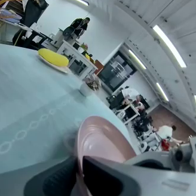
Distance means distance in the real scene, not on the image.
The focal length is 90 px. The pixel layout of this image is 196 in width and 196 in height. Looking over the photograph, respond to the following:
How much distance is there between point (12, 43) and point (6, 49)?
1.323 metres

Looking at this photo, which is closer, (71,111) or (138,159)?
(138,159)

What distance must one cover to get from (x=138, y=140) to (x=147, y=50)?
4.002m

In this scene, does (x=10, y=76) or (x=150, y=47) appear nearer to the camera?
(x=10, y=76)

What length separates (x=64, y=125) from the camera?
0.163 m

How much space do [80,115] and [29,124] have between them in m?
0.144

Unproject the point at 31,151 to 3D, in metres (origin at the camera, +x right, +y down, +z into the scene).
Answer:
(-0.082, 0.067, 0.080)

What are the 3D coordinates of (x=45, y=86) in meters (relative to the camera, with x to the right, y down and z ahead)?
(-0.131, -0.032, 0.202)

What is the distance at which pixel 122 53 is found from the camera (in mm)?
5033

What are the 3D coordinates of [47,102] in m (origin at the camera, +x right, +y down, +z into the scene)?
(-0.106, 0.007, 0.170)

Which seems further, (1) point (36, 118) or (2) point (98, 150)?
(2) point (98, 150)

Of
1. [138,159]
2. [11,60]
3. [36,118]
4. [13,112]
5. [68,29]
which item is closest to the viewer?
[13,112]

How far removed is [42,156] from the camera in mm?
86

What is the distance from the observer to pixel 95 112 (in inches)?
13.17

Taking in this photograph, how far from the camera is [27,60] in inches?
8.84

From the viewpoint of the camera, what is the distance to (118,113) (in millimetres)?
3239

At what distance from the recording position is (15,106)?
0.335 feet

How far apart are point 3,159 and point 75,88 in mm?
325

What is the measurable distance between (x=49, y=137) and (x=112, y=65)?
5.527 m

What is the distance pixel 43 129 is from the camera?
119mm

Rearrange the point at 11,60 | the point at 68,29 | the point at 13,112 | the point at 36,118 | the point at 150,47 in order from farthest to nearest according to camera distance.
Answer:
the point at 150,47
the point at 68,29
the point at 11,60
the point at 36,118
the point at 13,112

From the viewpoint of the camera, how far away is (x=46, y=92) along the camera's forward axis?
0.194 m

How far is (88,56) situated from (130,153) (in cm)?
147.3
